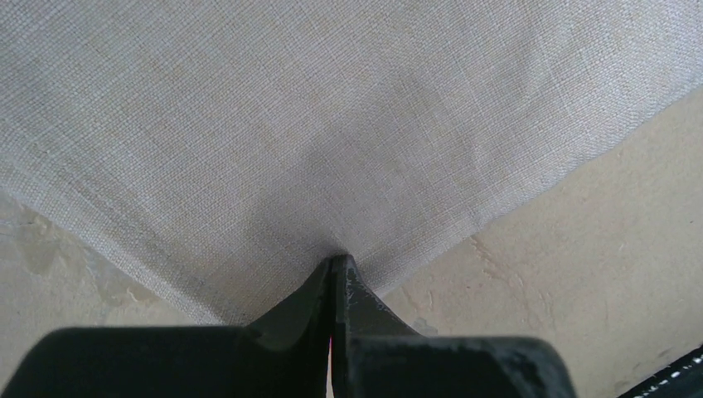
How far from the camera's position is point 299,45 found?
0.361 feet

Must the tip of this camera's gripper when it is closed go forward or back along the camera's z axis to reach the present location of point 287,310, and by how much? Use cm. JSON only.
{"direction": "back", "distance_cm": 5.8}

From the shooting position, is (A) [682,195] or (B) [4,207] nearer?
(B) [4,207]

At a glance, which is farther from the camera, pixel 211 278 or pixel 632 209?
pixel 632 209

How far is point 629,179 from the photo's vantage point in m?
0.160

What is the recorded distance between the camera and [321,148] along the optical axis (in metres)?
0.127

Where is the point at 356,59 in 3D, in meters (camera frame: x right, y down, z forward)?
(0.000, -0.047, 0.116)

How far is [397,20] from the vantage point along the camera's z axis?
11.2cm

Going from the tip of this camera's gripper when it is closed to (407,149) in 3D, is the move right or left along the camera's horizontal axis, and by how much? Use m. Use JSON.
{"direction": "right", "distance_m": 0.026}

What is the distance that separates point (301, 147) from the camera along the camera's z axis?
12.5cm

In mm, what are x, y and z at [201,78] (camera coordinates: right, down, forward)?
(-48, -38, 108)

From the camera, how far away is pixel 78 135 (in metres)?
0.108

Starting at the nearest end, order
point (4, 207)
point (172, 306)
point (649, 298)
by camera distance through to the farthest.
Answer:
point (4, 207) < point (172, 306) < point (649, 298)

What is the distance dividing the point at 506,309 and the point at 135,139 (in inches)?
7.20

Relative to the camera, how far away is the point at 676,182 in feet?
0.547

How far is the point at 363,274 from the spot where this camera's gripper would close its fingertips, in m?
0.013

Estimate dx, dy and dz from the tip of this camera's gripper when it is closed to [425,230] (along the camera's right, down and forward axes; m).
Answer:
(0.036, -0.013, 0.001)

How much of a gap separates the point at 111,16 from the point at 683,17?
185mm

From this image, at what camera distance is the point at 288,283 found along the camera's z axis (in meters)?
0.151

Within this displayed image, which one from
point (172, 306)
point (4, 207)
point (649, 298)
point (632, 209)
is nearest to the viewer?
point (4, 207)

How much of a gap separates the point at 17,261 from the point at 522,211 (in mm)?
197

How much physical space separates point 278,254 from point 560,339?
0.578 ft

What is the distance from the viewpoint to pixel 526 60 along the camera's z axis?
12.3 cm

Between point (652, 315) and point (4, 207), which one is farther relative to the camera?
point (652, 315)

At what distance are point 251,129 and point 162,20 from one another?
0.127 feet

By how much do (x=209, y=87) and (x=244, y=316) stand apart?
3.77 inches

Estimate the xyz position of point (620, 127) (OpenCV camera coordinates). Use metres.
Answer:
(0.106, -0.030, 0.141)
